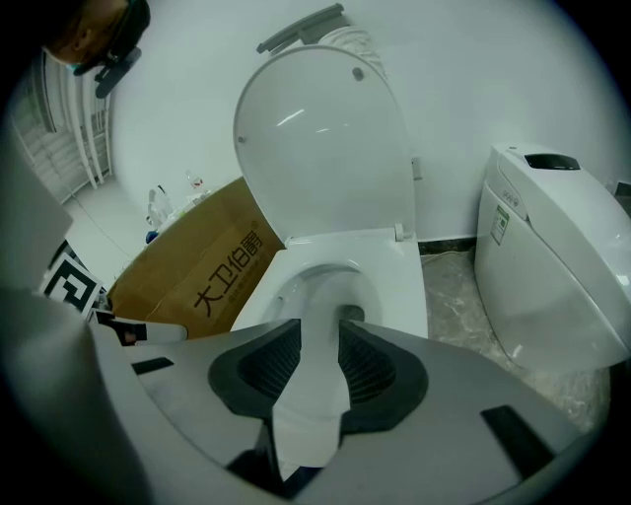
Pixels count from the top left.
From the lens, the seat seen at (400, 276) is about 226 mm away.
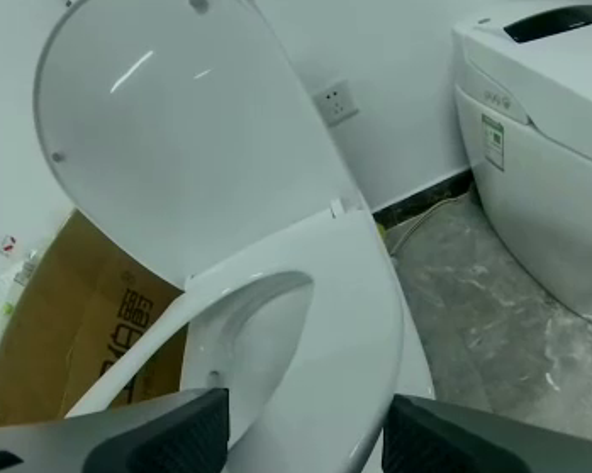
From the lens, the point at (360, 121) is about 605 mm away.
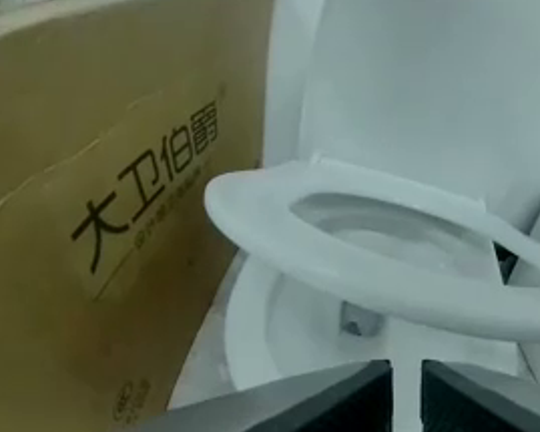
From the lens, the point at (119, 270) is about 432 mm away.
